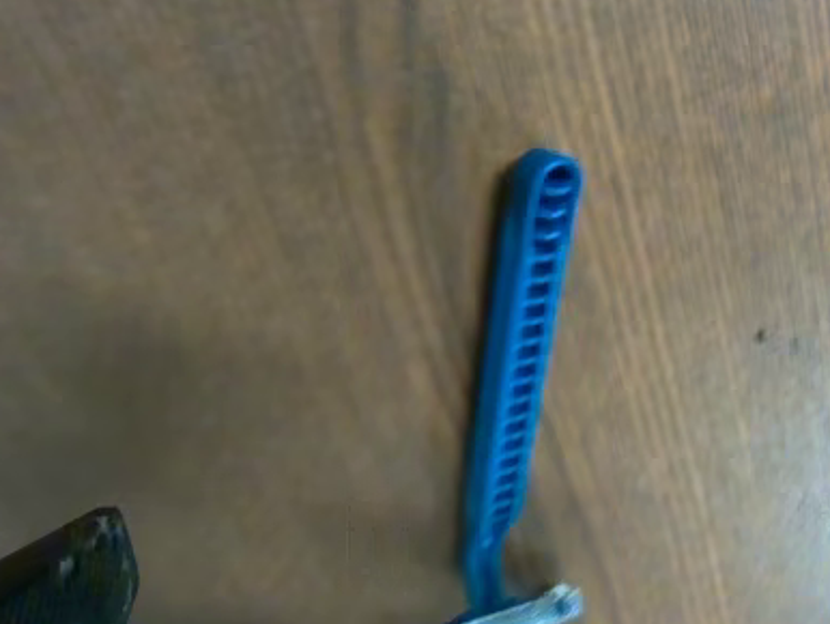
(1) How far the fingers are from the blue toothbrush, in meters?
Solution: 0.08
